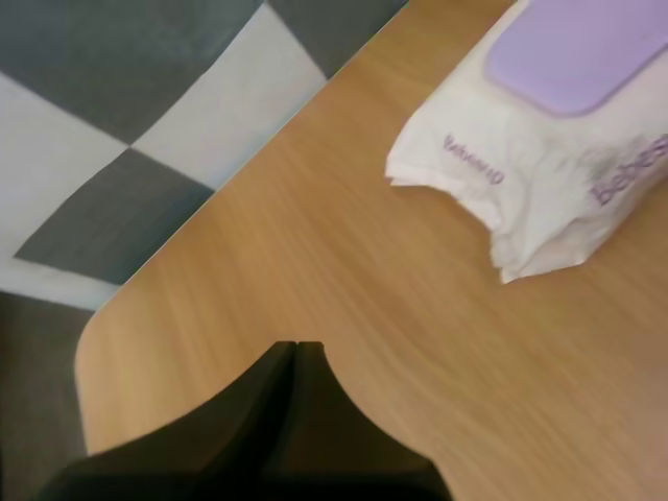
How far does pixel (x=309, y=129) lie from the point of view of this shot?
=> approx. 36cm
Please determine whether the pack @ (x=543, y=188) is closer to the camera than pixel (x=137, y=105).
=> yes
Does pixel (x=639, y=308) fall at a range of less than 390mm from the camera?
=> yes
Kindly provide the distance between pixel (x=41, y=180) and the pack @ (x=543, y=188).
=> approx. 35cm
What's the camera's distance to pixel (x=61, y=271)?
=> approx. 39cm
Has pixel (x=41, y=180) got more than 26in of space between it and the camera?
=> no
